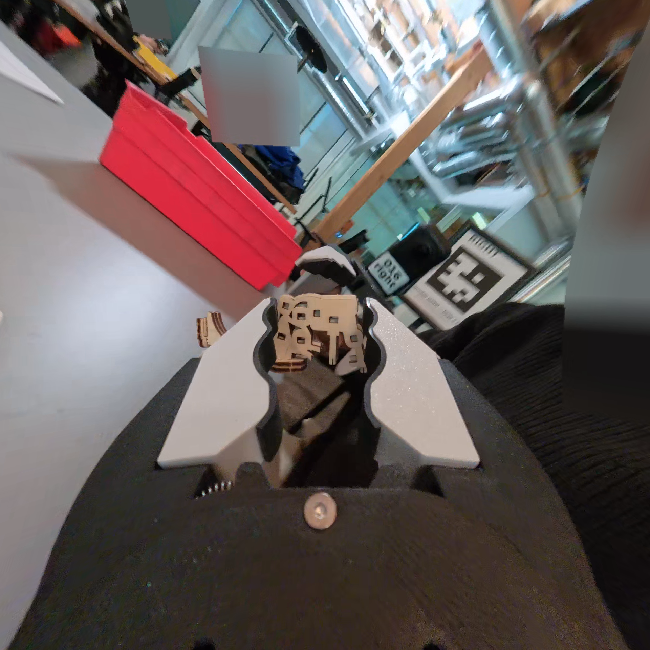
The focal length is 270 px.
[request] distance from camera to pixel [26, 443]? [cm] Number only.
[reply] 11.5
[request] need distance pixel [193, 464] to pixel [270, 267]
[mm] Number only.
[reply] 396
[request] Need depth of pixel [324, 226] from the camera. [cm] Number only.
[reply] 280.0
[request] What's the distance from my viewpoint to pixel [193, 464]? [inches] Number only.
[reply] 2.4
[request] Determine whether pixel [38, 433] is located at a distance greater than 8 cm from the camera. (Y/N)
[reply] Y
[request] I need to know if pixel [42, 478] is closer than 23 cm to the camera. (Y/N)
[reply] Y
